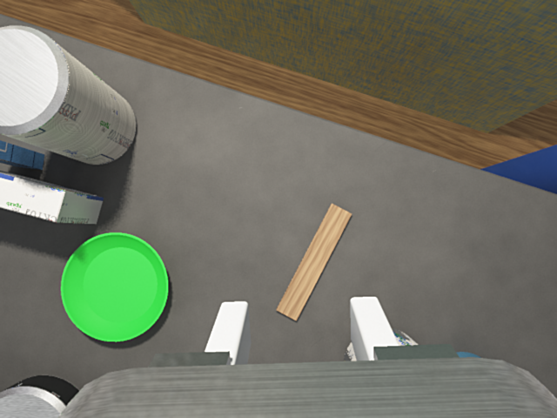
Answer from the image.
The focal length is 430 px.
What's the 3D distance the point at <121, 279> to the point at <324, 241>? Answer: 174 mm
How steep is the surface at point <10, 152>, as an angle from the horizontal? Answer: 90 deg
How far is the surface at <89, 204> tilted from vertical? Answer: 0 deg
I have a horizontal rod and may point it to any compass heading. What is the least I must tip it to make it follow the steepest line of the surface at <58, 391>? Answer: 90 deg
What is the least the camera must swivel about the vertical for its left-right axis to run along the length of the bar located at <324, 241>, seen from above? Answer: 62 deg
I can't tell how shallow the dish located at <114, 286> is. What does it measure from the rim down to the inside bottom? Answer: 12 mm
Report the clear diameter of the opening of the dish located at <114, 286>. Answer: 85 mm
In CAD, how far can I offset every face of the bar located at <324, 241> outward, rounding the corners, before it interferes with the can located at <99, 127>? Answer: 175 mm
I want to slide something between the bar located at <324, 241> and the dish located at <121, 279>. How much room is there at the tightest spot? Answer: 90 mm
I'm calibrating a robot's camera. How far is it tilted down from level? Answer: 87 deg
